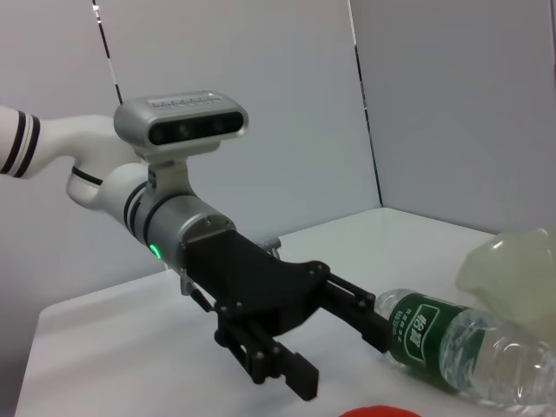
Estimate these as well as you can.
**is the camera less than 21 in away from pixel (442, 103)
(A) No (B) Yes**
A

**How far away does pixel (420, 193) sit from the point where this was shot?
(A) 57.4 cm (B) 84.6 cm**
B

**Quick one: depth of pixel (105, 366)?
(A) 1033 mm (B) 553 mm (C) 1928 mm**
B

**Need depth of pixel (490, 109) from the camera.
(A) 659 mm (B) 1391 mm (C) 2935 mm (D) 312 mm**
A

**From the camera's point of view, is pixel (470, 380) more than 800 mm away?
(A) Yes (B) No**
B

